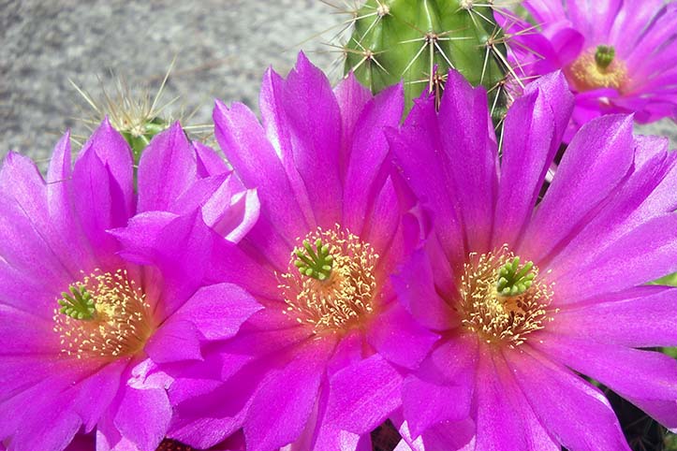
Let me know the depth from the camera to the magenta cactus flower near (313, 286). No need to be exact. about 25 centimetres
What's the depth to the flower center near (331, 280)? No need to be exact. about 24 centimetres
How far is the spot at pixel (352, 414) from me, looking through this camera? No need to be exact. about 21 centimetres
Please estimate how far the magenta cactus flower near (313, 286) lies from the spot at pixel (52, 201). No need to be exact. about 6 centimetres
